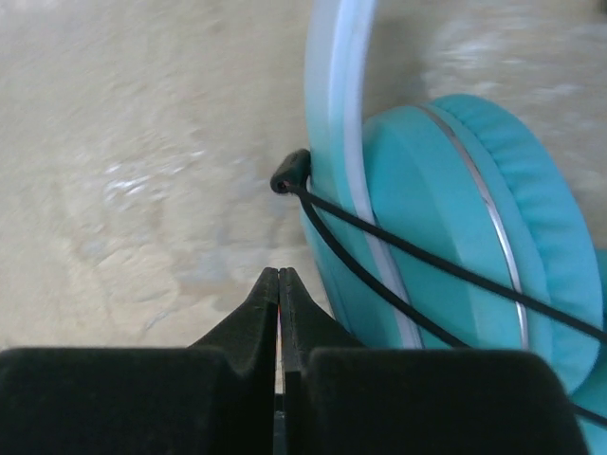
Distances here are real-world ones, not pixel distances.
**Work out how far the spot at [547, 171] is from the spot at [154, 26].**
113 mm

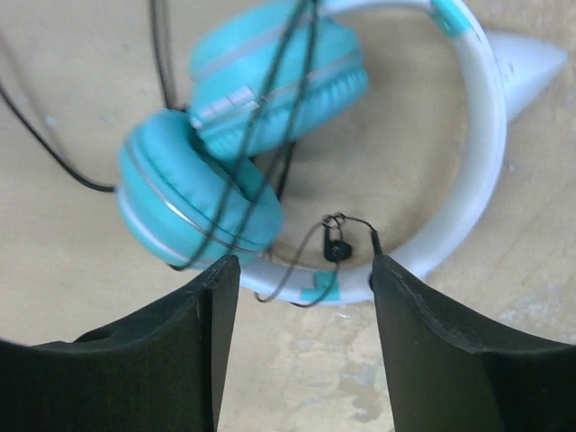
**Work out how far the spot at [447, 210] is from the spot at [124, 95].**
204 mm

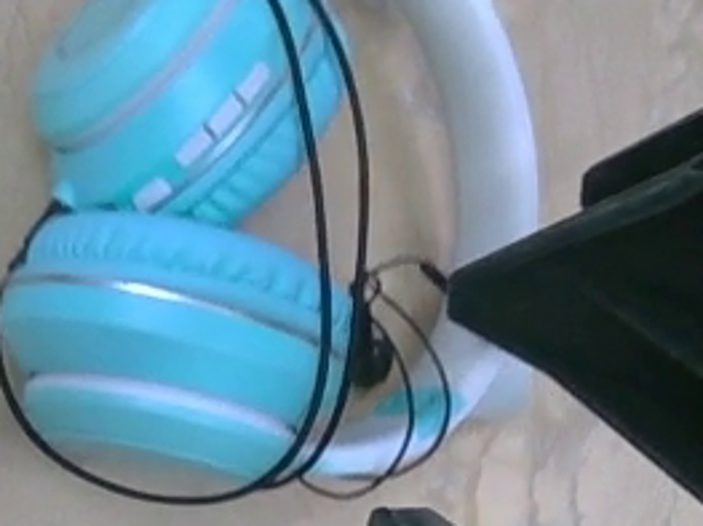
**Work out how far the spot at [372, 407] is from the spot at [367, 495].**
36 mm

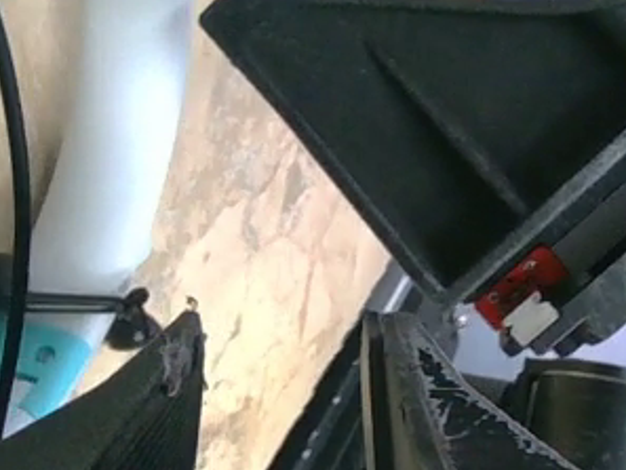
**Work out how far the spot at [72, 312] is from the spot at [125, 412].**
112 mm

